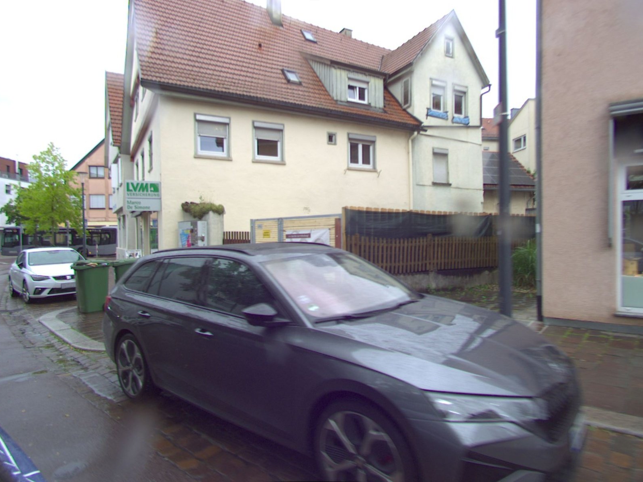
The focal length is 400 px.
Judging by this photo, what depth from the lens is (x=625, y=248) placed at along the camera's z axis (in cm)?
540

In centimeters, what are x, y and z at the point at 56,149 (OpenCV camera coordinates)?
(-1398, -472, 2099)

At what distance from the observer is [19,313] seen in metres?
9.28

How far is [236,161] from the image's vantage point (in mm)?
12789

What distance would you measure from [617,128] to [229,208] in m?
10.1

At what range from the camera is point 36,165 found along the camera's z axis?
20.2 meters

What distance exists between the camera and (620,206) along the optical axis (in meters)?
5.34

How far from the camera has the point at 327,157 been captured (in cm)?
1437

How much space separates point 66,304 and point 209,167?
534 centimetres

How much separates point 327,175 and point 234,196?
3515 mm

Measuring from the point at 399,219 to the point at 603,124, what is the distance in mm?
4558

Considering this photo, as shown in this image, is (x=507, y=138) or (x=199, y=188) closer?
(x=507, y=138)

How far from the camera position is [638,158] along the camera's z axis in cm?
531

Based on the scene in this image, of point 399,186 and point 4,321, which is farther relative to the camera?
point 399,186

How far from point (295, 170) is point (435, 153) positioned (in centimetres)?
665

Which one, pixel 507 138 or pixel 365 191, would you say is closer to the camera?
pixel 507 138

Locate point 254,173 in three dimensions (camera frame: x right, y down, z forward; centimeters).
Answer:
(-221, -213, 1306)

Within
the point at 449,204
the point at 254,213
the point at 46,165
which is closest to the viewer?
the point at 254,213

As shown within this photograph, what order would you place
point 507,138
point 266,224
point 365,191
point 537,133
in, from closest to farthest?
point 507,138 → point 537,133 → point 266,224 → point 365,191

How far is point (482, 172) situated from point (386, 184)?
220 inches

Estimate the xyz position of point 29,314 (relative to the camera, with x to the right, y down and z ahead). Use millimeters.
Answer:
(-6540, 1602, 8894)

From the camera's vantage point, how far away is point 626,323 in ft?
17.6

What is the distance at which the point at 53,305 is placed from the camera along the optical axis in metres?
10.2
